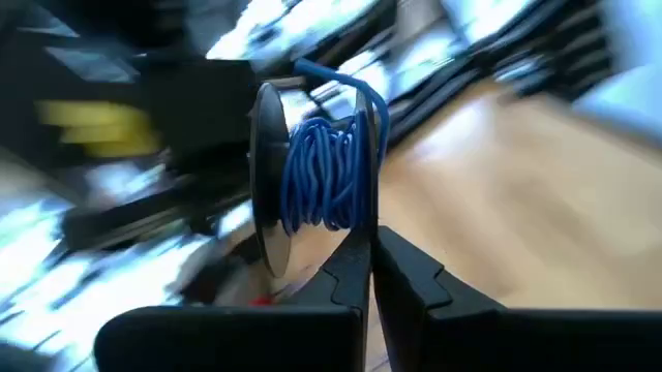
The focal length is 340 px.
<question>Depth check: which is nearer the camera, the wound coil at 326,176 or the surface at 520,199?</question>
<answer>wound coil at 326,176</answer>
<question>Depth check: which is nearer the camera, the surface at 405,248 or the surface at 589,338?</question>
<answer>surface at 589,338</answer>
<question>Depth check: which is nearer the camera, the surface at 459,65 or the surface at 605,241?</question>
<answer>surface at 605,241</answer>
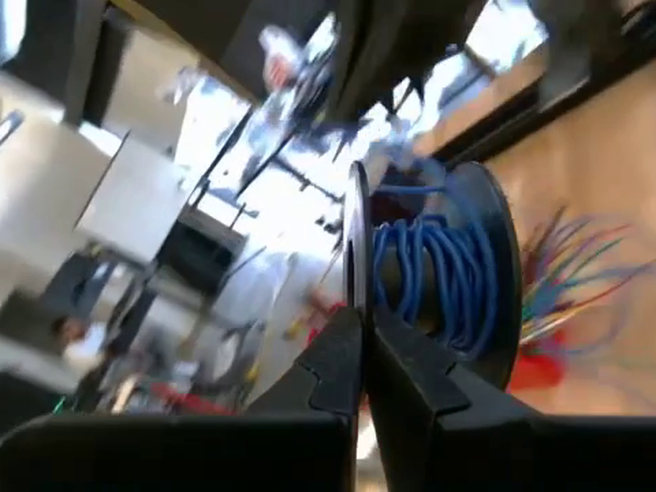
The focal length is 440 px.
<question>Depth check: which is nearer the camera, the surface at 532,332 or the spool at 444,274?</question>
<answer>spool at 444,274</answer>
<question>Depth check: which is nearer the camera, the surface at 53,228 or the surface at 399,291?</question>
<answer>surface at 399,291</answer>
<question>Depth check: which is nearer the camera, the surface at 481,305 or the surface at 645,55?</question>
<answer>surface at 481,305</answer>
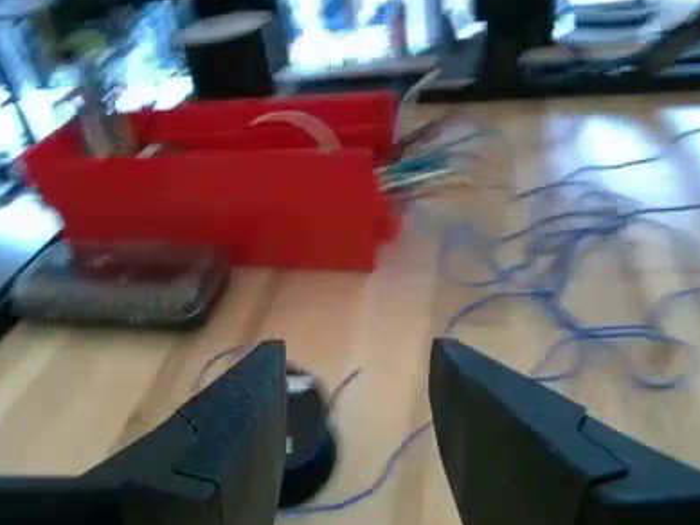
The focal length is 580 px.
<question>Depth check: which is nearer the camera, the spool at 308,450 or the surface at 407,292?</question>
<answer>spool at 308,450</answer>
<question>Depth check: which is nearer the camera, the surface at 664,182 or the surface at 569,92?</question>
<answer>surface at 664,182</answer>
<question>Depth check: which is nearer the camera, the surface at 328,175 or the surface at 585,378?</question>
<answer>surface at 585,378</answer>
